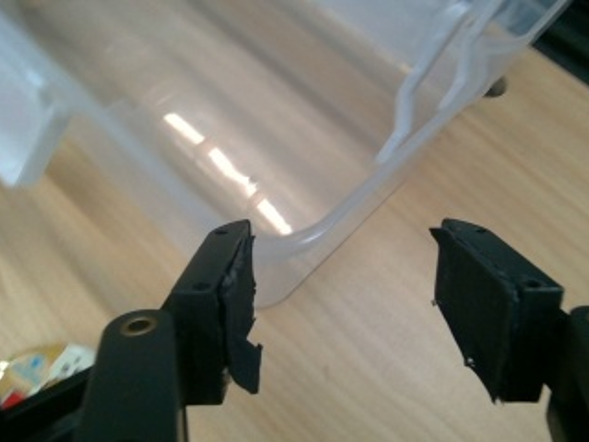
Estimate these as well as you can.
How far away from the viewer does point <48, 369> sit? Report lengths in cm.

~21.1 cm.

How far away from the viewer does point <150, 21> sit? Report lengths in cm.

~33.5 cm.

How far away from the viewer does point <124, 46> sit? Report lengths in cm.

~31.9 cm.

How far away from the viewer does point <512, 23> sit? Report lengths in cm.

~39.4 cm.

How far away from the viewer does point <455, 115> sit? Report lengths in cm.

~33.3 cm.

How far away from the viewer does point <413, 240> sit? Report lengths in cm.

~27.4 cm.

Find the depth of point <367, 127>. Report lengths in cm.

~31.3 cm.

